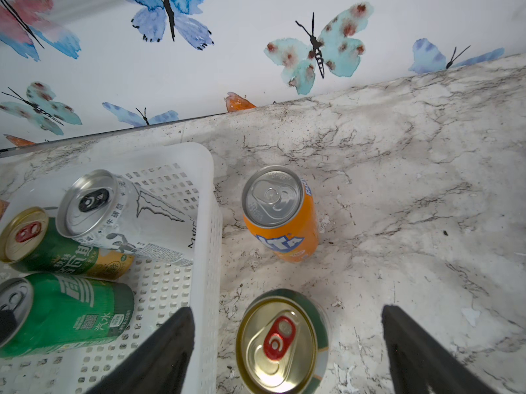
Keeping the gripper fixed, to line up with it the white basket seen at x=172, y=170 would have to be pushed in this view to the right.
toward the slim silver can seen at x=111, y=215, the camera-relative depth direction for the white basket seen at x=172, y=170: closer
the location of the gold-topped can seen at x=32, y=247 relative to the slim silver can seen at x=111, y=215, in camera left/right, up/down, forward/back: 10.8 cm left, 3.1 cm down and 4.2 cm forward
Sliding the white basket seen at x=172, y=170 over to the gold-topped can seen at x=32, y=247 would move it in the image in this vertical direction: down.
